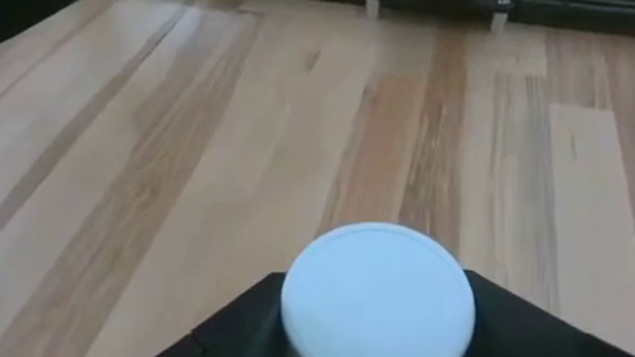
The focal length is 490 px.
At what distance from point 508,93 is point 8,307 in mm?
292

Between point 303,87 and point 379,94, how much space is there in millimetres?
48

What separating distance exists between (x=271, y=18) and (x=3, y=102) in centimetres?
18.5

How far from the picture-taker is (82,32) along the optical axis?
1.188 ft

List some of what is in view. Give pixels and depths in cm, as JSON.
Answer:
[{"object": "white pill bottle", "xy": [375, 312], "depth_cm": 8.8}]

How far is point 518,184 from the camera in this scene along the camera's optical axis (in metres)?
0.257

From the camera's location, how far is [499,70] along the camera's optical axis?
0.317 meters

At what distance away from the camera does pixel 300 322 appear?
87 mm

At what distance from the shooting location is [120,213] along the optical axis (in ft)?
0.840

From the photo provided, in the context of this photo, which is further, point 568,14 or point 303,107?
point 568,14

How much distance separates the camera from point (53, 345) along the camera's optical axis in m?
0.211

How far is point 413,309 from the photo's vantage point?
3.46 inches

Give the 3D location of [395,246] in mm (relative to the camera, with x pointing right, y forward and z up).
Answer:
(15, 97, -14)

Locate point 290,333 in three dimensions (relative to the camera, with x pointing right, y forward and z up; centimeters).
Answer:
(-0.5, 8.6, -2.7)

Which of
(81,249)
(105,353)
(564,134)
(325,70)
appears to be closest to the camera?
(105,353)

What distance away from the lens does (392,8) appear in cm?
36.7

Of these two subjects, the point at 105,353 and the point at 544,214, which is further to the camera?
the point at 544,214

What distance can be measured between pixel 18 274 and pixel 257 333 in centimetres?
21.0
